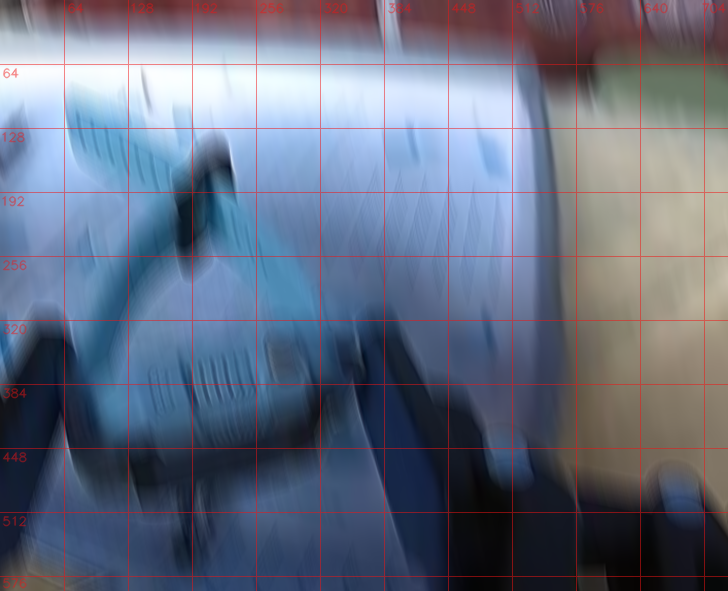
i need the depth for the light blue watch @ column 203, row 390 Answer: 3.8 inches.
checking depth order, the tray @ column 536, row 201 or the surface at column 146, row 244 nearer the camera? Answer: The surface at column 146, row 244.
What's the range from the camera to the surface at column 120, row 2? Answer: 37.3 inches.
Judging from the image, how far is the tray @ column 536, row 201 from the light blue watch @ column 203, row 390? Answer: 5.9 inches.
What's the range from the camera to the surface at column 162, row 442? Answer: 3.7 inches.
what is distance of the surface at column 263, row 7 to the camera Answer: 34.5 inches.
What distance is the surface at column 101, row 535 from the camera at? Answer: 5.8 inches.
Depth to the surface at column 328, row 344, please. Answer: 4.3 inches.
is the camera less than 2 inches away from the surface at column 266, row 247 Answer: Nope.
